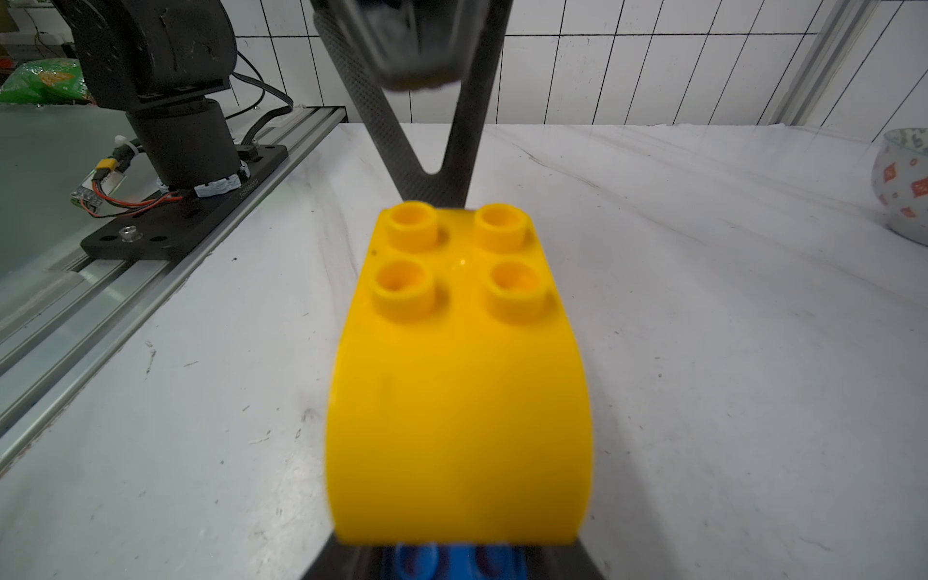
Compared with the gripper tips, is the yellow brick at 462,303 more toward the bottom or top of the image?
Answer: top
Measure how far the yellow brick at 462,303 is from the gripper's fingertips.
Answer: 0.065 m
